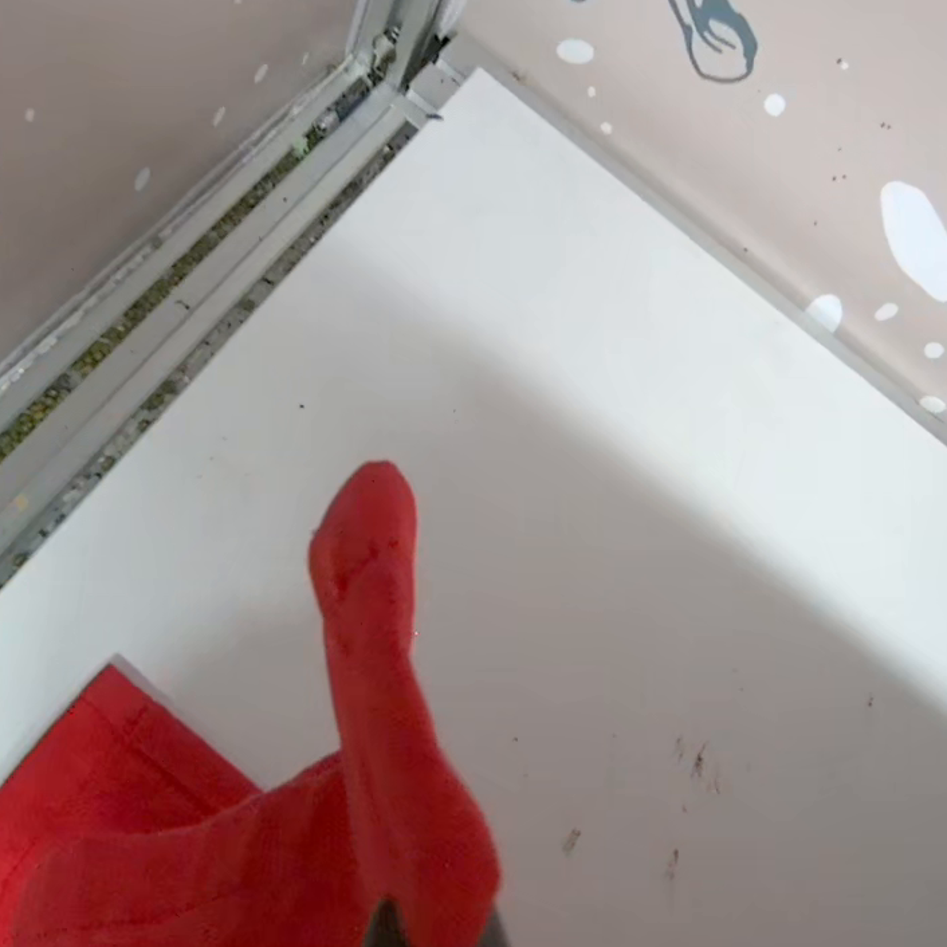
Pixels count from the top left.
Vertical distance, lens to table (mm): 312
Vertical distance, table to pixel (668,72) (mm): 35
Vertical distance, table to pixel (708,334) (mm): 0
